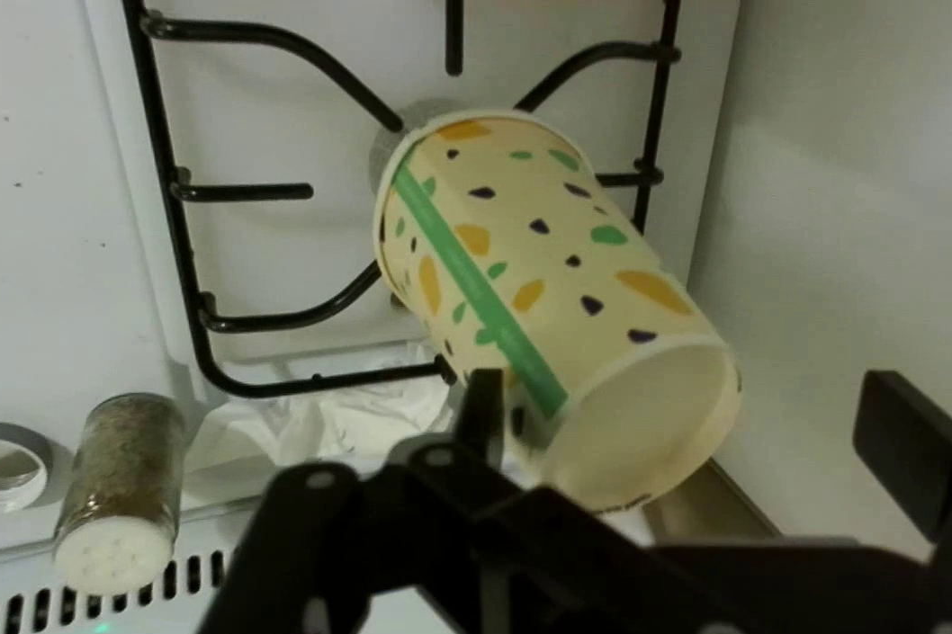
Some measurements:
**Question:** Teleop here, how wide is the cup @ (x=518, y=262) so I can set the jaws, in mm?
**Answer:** About 65 millimeters.

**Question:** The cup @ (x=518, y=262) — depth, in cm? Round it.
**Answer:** About 17 centimeters.

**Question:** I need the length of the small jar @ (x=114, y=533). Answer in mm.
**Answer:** About 95 millimeters.

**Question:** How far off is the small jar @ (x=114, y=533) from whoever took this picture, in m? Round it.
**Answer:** About 0.26 meters.

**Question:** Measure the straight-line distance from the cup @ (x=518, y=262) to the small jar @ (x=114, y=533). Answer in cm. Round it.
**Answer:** About 21 centimeters.

